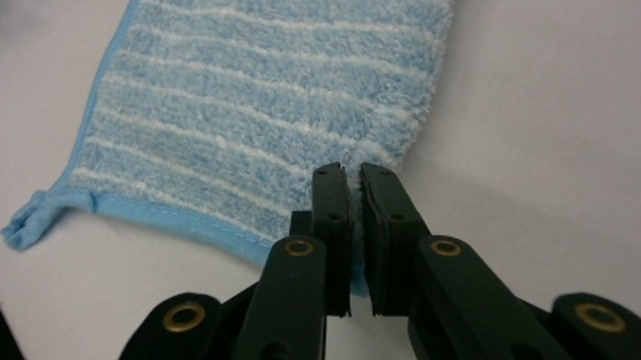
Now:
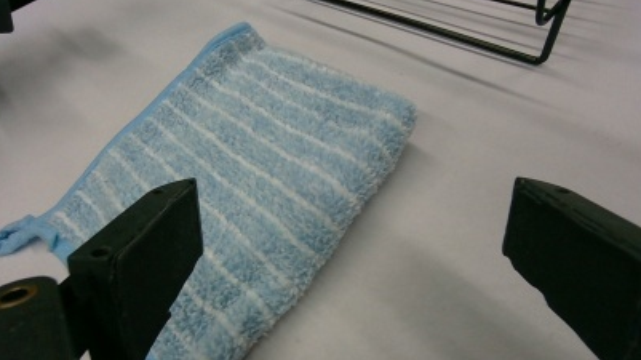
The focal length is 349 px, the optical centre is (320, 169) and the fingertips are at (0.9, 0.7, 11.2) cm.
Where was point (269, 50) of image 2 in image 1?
out of view
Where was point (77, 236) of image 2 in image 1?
[117, 183]
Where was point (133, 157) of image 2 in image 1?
[140, 73]
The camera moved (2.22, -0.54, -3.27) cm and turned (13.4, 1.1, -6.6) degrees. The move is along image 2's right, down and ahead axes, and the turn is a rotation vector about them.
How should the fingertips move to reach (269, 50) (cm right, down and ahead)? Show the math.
In image 1: out of view, so can't triangulate
Estimated depth ≈ 21.2 cm
Right of the camera = (x - centre x) × depth / focal length = (269 - 320) × 21.2 / 349 = -3.1 cm
Down from the camera = (y - centre y) × depth / focal length = (50 - 169) × 21.2 / 349 = -7.2 cm
Offset = (right, down, depth) - fingertips = (-3.1, -7.2, 21.2) - (0.9, 0.7, 11.2) = (-4.0, -7.9, 10.0) cm
Between the fingers? no
